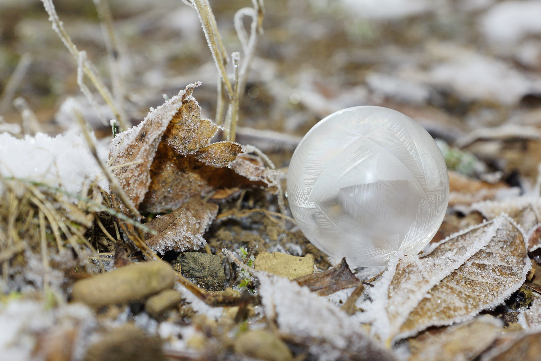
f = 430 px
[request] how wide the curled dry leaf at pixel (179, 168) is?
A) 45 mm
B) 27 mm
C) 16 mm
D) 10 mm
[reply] A) 45 mm
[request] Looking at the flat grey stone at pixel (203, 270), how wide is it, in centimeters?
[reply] 0.9 cm.
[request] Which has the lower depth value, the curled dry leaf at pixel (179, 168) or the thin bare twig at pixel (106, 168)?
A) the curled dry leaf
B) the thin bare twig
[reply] B) the thin bare twig
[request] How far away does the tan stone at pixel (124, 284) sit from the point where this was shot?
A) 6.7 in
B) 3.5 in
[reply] B) 3.5 in
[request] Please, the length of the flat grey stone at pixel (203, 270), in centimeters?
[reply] 1.5 cm.
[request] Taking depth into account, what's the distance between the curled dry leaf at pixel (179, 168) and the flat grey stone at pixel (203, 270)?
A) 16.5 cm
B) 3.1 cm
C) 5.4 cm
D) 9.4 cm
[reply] B) 3.1 cm
